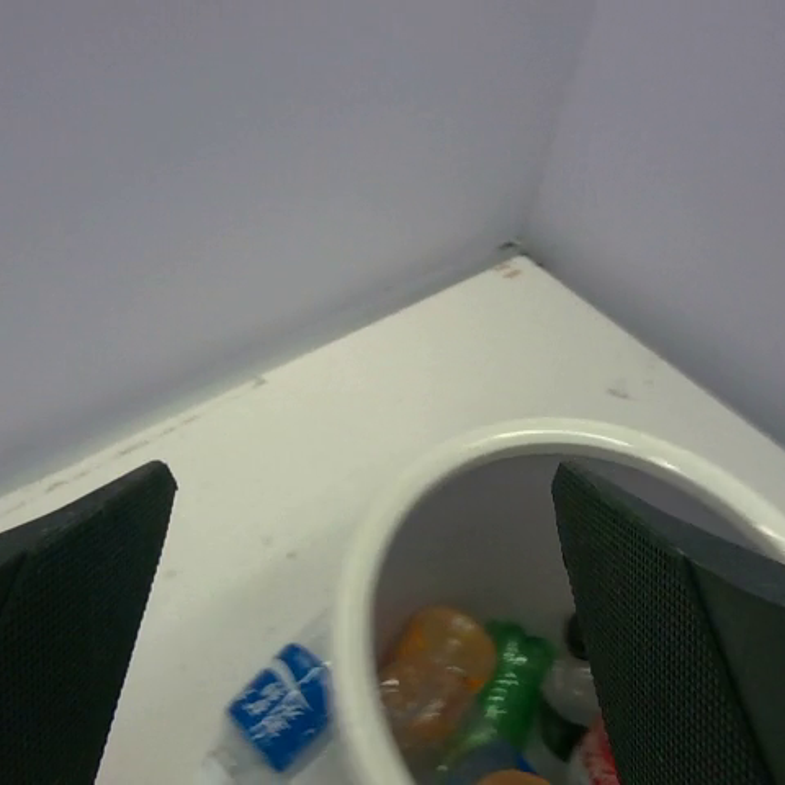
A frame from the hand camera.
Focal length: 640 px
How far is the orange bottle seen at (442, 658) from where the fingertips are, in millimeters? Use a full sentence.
The orange bottle seen at (442, 658) sits 319 millimetres from the gripper's fingertips.
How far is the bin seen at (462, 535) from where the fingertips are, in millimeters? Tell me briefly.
The bin sits 266 millimetres from the gripper's fingertips.
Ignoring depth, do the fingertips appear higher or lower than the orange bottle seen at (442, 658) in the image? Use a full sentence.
The fingertips are higher in the image.
